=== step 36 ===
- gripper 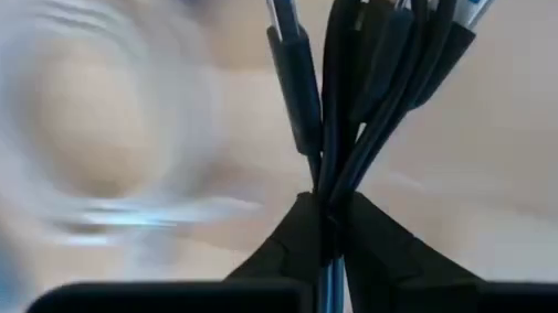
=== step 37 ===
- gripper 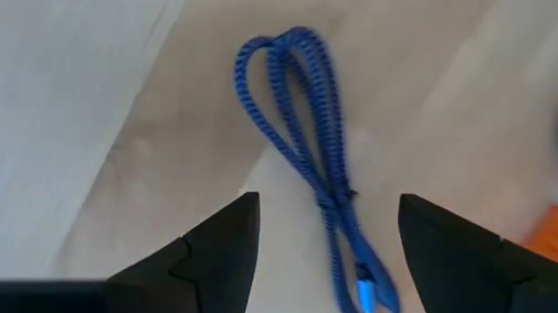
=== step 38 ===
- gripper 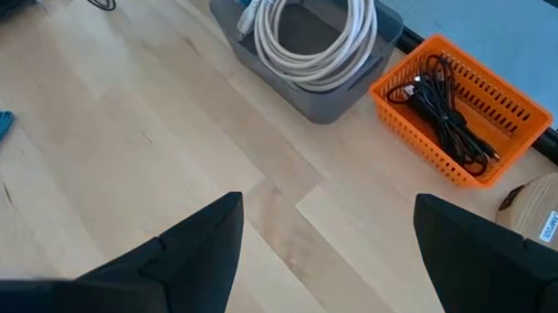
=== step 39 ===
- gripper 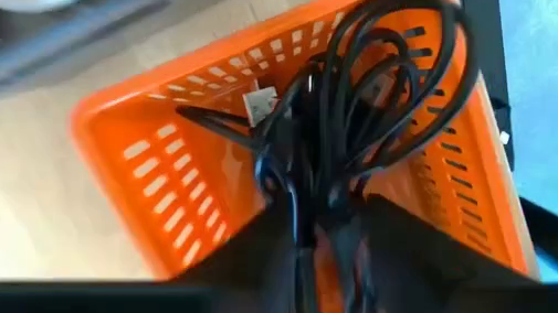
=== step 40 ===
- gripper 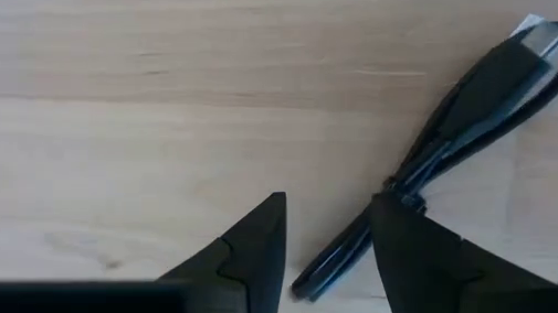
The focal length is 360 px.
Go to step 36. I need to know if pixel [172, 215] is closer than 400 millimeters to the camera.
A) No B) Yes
B

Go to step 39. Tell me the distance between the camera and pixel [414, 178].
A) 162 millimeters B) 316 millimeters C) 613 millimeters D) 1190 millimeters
A

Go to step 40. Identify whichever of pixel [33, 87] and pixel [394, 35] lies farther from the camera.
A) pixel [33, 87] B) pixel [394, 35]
A

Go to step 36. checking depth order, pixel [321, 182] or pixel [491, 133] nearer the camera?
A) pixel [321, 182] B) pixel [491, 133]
A

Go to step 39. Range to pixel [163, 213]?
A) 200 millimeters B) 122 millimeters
B

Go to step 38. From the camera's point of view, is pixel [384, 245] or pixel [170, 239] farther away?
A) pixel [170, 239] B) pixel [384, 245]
B

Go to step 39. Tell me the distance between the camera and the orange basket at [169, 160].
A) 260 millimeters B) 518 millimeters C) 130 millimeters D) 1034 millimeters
C

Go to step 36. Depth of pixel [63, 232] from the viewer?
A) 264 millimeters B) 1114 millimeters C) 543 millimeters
A

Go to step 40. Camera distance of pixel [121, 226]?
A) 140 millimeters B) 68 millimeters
A

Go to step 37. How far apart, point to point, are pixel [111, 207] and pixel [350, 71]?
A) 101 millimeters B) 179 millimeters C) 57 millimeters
A

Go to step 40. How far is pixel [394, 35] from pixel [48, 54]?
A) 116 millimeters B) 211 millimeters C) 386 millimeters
A

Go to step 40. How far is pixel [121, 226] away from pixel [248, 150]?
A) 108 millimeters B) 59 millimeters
B

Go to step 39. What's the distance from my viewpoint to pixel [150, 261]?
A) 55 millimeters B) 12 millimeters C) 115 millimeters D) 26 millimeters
C

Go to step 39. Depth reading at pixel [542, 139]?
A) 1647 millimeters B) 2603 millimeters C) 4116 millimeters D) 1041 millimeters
D

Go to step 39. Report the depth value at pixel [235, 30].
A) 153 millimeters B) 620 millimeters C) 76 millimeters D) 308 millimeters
A

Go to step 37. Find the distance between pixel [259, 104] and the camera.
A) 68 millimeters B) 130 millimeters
B

